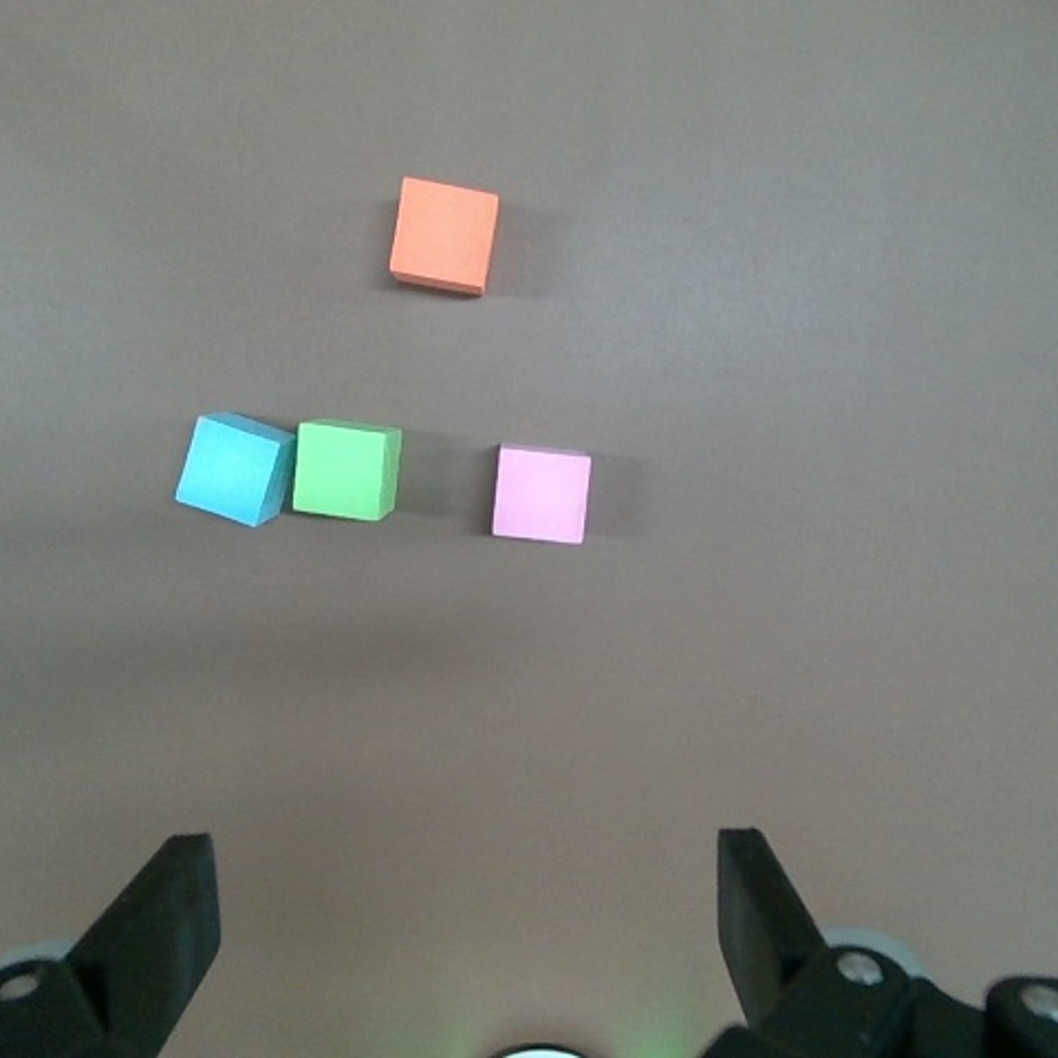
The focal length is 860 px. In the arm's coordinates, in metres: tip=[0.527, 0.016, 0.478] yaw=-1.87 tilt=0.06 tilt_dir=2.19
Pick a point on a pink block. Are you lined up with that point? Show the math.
Pink block: at (543, 483)
Spot straight below the gripper: (524, 519)
Error right in the picture ≈ 0.013 m
Error up in the picture ≈ 0.025 m
Picture right, in the arm's axes = (cos(yaw), sin(yaw)) = (cos(-1.87), sin(-1.87)) = (-0.295, -0.956)
Picture up, in the arm's axes = (-sin(yaw), cos(yaw)) = (0.956, -0.295)
Move = error right * picture right + error up * picture up = 0.013 * (-0.295, -0.956) + 0.025 * (0.956, -0.295) = (0.020, -0.020) m
Goal = tip + move = (0.527, 0.016) + (0.020, -0.020) = (0.547, -0.004) m
Length of the move = sqrt(0.020^2 + (-0.020)^2) = 0.028 m
Lined up (within 0.02 m)? 0.028 >= 0.02, so no
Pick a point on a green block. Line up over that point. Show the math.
Green block: at (347, 461)
Spot straight below the gripper: (524, 519)
Error right in the picture ≈ -0.119 m
Error up in the picture ≈ 0.042 m
Picture right, in the arm's axes = (cos(yaw), sin(yaw)) = (cos(-1.87), sin(-1.87)) = (-0.295, -0.956)
Picture up, in the arm's axes = (-sin(yaw), cos(yaw)) = (0.956, -0.295)
Move = error right * picture right + error up * picture up = -0.119 * (-0.295, -0.956) + 0.042 * (0.956, -0.295) = (0.075, 0.101) m
Goal = tip + move = (0.527, 0.016) + (0.075, 0.101) = (0.602, 0.117) m
Length of the move = sqrt(0.075^2 + 0.101^2) = 0.126 m
Lined up before the move (within 0.02 m)? 0.126 >= 0.02, so no
